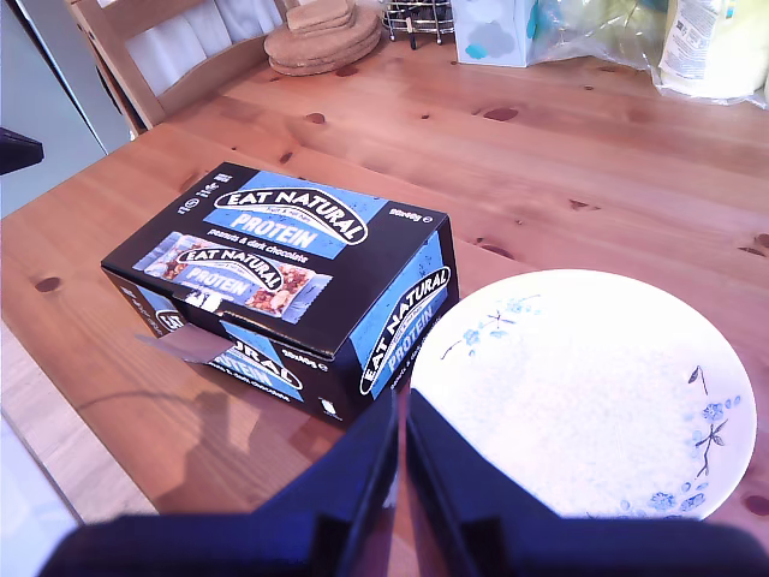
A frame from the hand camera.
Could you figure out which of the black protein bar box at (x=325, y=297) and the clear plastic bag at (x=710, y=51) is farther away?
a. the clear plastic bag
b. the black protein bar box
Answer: a
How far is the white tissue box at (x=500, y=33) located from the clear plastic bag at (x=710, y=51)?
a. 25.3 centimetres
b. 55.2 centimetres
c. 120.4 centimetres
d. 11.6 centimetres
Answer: a
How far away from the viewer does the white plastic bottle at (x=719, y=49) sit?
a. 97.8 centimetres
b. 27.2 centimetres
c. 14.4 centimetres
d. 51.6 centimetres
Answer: d
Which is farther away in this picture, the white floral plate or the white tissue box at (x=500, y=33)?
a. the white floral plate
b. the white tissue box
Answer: b
